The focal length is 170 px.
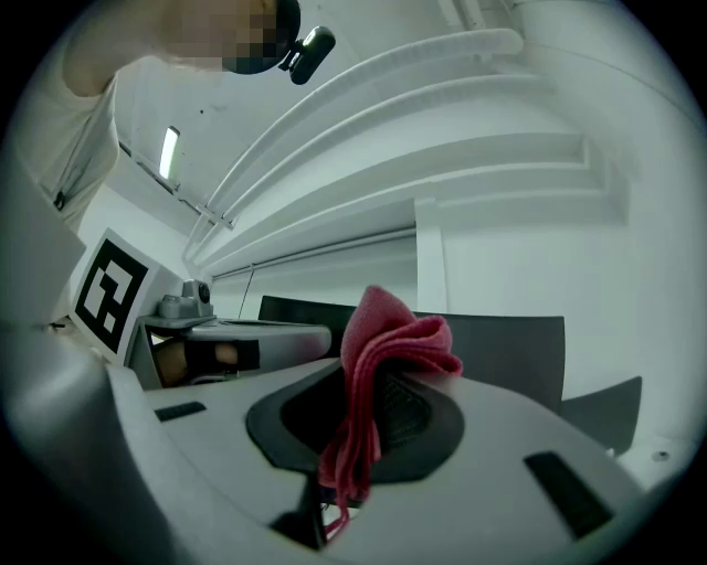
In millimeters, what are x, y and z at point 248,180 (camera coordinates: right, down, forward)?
(-844, -764, 1042)

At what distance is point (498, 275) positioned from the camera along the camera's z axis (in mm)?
443

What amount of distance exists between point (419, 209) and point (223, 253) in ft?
8.444

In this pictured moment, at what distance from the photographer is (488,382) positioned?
0.648 feet

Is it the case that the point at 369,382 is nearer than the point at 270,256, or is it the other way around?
the point at 369,382

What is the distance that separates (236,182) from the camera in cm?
94.7

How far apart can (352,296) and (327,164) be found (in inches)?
37.36

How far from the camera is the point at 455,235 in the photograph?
564 millimetres

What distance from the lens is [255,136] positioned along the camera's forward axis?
4.777 feet

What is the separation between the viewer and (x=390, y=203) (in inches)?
29.81

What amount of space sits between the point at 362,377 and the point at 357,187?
1021 mm

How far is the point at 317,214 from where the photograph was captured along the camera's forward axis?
1056 mm

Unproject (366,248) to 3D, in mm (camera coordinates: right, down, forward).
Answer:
(55, -184, 1003)

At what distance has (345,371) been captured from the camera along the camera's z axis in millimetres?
91

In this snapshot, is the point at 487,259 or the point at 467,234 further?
the point at 467,234

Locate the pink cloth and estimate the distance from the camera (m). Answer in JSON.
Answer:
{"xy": [390, 338], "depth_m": 0.090}

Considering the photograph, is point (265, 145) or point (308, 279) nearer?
point (265, 145)

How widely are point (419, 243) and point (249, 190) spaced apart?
4.005 feet
